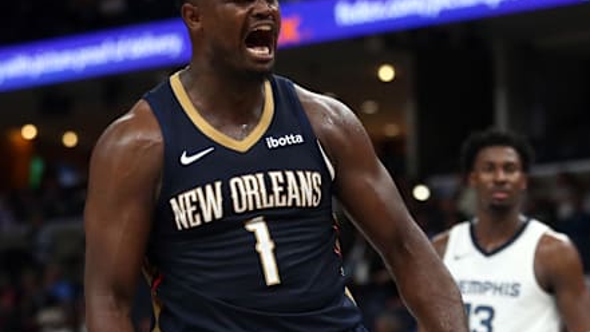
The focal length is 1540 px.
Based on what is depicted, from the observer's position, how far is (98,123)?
90.7 feet

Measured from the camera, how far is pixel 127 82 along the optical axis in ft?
79.8

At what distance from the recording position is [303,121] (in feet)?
14.2

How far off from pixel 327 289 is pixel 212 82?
0.66m

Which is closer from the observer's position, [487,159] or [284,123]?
[284,123]

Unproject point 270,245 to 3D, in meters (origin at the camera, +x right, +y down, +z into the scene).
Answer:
(-0.07, 0.22, 4.19)

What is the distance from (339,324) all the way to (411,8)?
45.8ft

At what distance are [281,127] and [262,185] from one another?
20 cm

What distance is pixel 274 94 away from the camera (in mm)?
4392

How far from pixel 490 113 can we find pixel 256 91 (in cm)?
1817

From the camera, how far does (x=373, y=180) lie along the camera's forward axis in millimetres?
4388

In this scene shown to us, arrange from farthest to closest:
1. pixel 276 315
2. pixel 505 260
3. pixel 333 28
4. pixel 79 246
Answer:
pixel 79 246
pixel 333 28
pixel 505 260
pixel 276 315

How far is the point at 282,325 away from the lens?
4151 mm

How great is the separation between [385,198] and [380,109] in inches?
816

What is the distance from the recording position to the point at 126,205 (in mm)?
4151

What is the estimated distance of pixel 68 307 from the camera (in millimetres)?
19322

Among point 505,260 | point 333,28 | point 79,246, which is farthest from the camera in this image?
point 79,246

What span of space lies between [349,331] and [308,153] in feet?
1.66

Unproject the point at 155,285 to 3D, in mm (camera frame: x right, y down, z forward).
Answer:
(-391, 336, 4327)

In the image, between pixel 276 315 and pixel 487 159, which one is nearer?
pixel 276 315

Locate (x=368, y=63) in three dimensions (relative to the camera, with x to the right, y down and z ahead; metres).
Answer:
(1.06, -1.48, 22.38)

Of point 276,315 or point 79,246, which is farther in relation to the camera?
point 79,246

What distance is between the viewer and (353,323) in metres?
4.29
